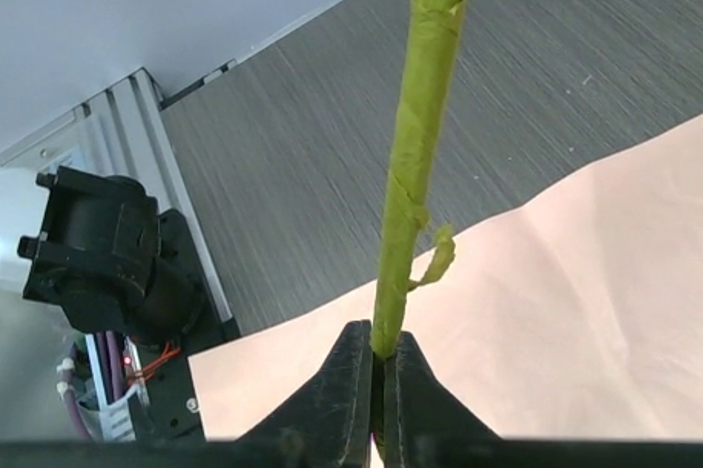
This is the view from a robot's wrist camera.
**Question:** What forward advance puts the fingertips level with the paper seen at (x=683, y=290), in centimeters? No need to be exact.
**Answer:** approximately 15 centimeters

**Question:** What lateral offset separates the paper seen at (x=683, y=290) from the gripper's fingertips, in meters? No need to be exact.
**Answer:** right 0.19 meters

